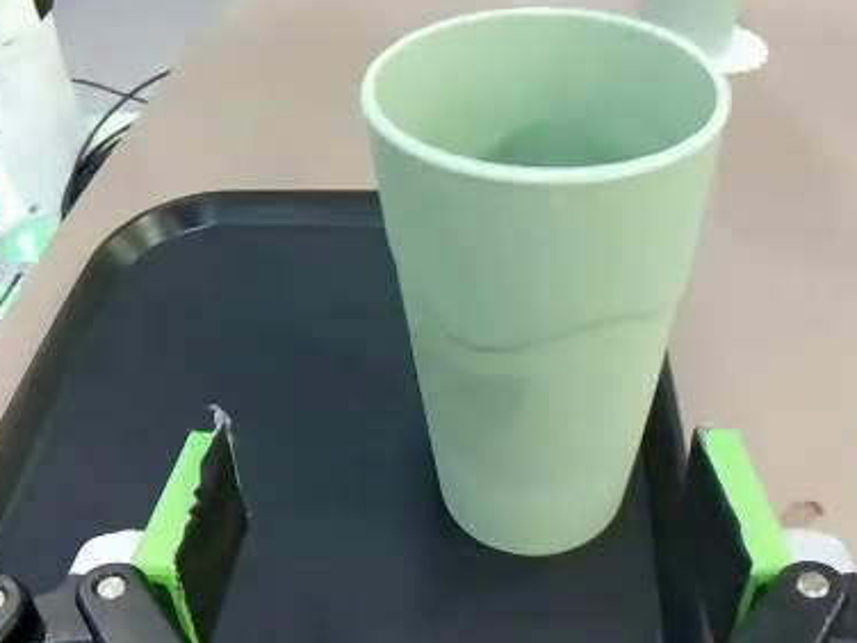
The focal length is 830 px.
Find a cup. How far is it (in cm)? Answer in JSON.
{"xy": [552, 286], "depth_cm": 17.4}
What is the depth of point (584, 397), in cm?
20.4
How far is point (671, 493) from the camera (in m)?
0.267
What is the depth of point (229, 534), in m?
0.129
